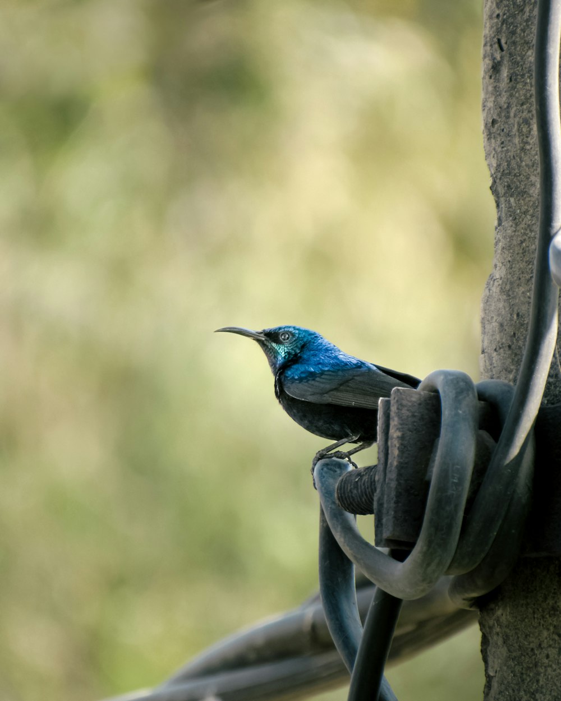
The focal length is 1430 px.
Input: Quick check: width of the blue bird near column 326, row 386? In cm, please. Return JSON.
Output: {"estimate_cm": 3.3}
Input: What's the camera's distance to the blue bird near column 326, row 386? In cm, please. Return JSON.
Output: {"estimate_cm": 53.7}
